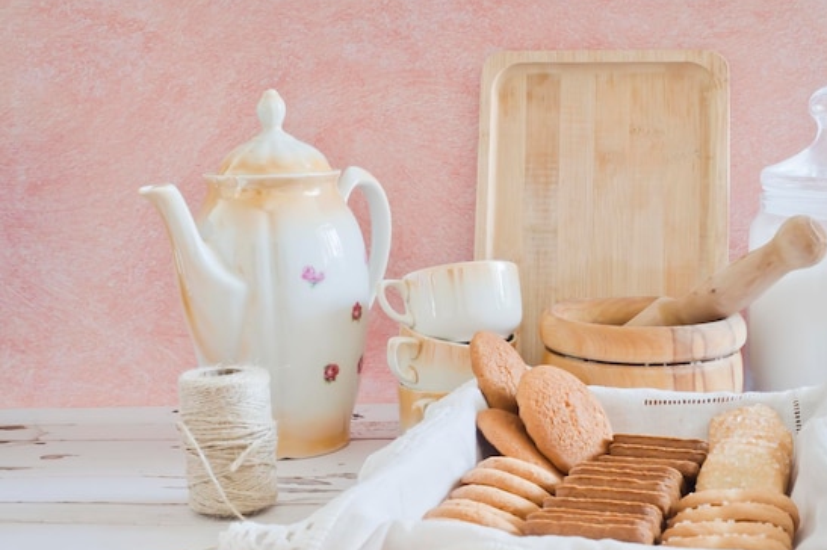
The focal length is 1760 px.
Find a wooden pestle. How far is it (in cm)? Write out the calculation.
Location: (741, 278)
Edges: (626, 325), (824, 231)
Apparent span = sqrt((824 - 626)^2 + (325 - 231)^2) = 219 px
Physical span: about 15.0 cm
Depth = focal length * physical span / apparent span = 1760 * 15.0 / 219 = 120.5 cm
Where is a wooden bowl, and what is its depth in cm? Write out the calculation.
Location: (641, 348)
Edges: (540, 331), (741, 363)
Apparent span = sqrt((741 - 540)^2 + (363 - 331)^2) = 204 px
Physical span: about 14.0 cm
Depth = focal length * physical span / apparent span = 1760 * 14.0 / 204 = 120.8 cm
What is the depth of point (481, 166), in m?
1.403
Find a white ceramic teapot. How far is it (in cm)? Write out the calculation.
Location: (283, 277)
Edges: (265, 92), (319, 452)
Apparent span = sqrt((319 - 265)^2 + (452 - 92)^2) = 364 px
Physical span: about 26.4 cm
Depth = focal length * physical span / apparent span = 1760 * 26.4 / 364 = 127.6 cm
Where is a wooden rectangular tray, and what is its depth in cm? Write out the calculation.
Location: (602, 174)
Edges: (520, 349), (675, 50)
Apparent span = sqrt((675 - 520)^2 + (349 - 50)^2) = 337 px
Physical span: about 26.8 cm
Depth = focal length * physical span / apparent span = 1760 * 26.8 / 337 = 140.0 cm
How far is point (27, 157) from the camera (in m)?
1.423
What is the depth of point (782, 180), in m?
1.317
